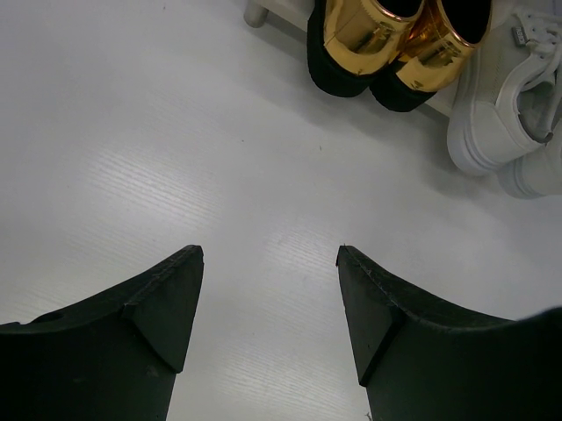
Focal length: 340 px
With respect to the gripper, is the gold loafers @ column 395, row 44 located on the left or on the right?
Right

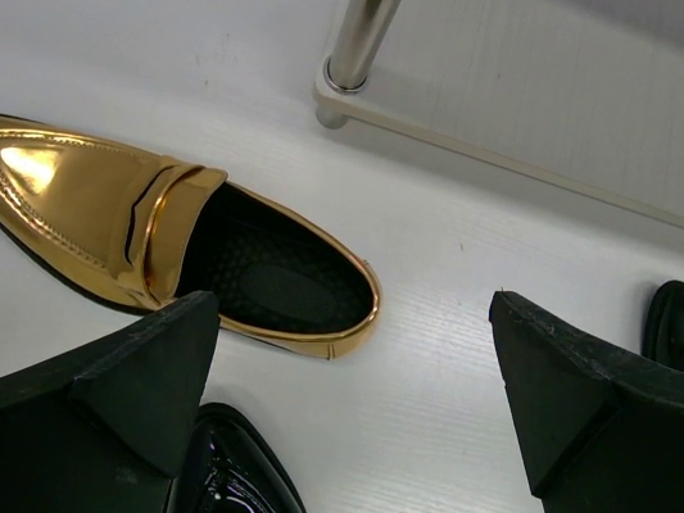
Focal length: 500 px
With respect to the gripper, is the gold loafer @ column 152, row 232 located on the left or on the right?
Left

